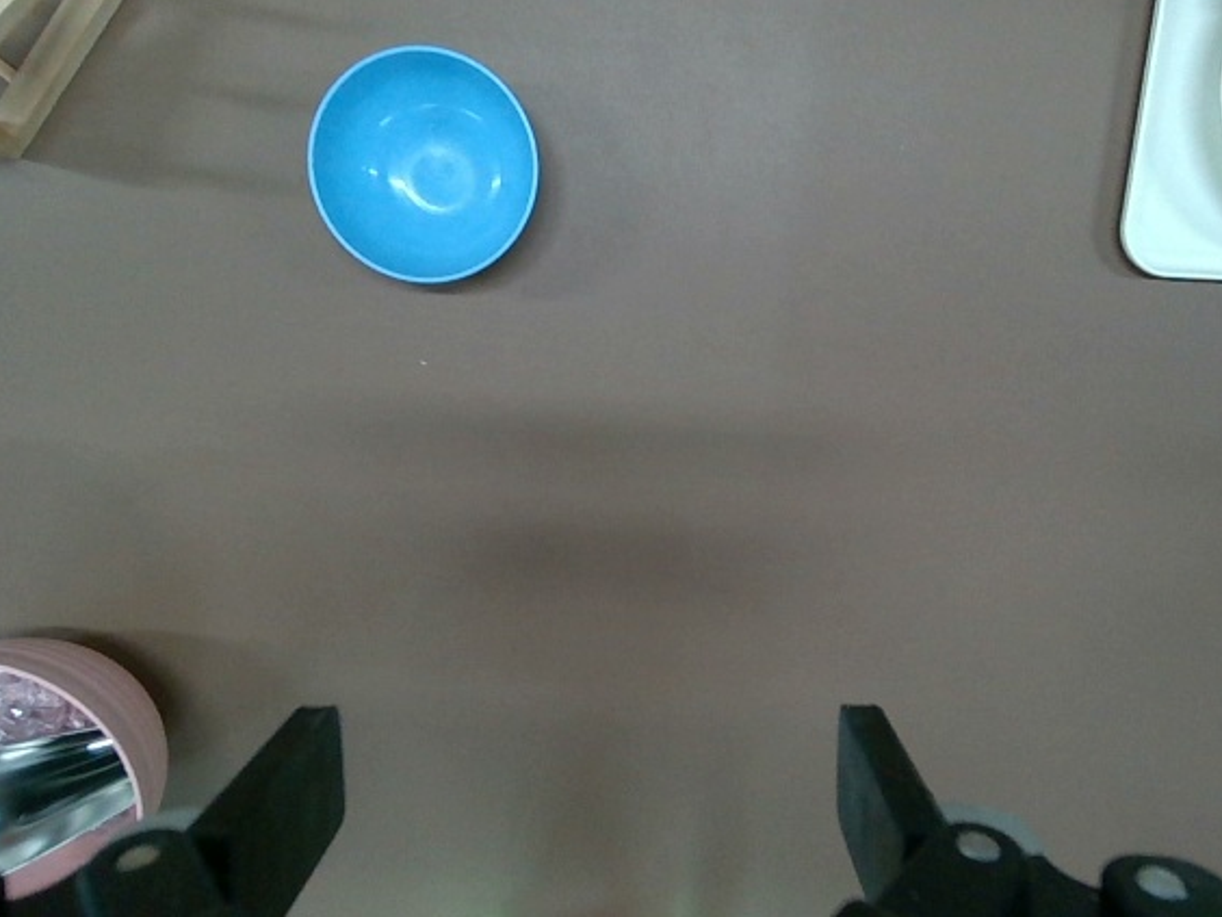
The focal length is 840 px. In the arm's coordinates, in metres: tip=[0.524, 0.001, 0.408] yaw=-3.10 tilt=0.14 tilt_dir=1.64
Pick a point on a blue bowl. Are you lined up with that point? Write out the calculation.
Blue bowl: at (419, 146)
Spot straight below the gripper: (627, 359)
Offset right in the image ≈ -0.126 m
Offset up in the image ≈ 0.140 m
Image right, in the arm's axes = (cos(yaw), sin(yaw)) = (cos(-3.10), sin(-3.10)) = (-0.999, -0.042)
Image up, in the arm's axes = (-sin(yaw), cos(yaw)) = (0.042, -0.999)
Move = offset right × image right + offset up × image up = -0.126 × (-0.999, -0.042) + 0.140 × (0.042, -0.999) = (0.132, -0.135) m
Goal = tip + move = (0.524, 0.001) + (0.132, -0.135) = (0.656, -0.134) m
Length of the move = √(0.132² + (-0.135)²) = 0.189 m
Lined up (within 0.02 m)? 0.189 ≥ 0.02, so no
